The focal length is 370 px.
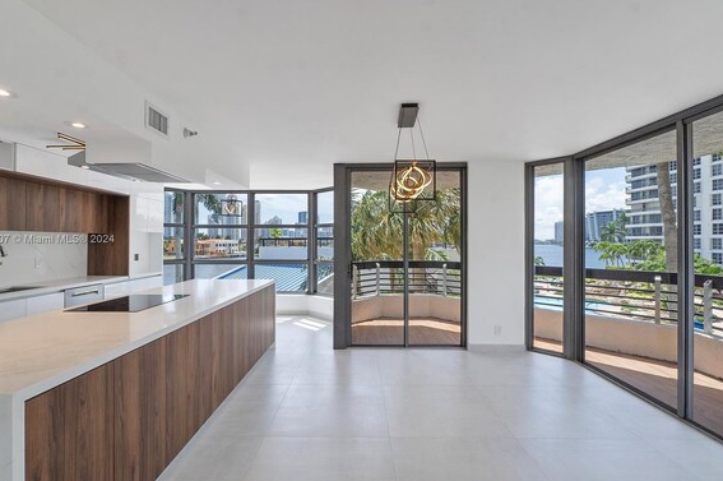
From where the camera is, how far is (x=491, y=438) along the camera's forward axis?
271cm

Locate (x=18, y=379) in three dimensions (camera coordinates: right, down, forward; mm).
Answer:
(-1249, 506, 1338)

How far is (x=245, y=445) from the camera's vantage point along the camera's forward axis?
8.51ft

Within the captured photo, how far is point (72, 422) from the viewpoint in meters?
1.48

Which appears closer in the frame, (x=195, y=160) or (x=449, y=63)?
(x=449, y=63)

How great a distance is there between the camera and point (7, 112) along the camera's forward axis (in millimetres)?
2336

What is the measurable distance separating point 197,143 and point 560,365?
464cm

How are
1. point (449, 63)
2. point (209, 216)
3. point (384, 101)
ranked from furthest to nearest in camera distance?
point (209, 216) → point (384, 101) → point (449, 63)

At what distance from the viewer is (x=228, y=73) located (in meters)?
2.36

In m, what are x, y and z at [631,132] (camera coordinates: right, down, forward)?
(2.63, -1.05, 3.60)

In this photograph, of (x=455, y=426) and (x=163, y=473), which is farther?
(x=455, y=426)

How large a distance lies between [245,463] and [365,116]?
276 centimetres

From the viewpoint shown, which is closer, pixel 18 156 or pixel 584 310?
pixel 18 156

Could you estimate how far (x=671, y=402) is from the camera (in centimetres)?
330

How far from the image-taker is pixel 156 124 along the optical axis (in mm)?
2707

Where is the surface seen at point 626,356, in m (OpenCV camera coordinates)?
(3.19, 1.39, 4.45)

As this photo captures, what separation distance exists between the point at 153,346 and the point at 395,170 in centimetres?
228

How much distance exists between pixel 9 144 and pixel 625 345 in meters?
7.04

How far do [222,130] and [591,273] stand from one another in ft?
14.5

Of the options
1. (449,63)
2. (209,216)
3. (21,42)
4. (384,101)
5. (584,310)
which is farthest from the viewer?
(209,216)

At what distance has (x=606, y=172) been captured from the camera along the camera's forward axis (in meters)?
4.23

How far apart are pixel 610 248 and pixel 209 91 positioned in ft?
14.4

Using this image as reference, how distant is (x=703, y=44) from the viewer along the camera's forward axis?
2.04 metres
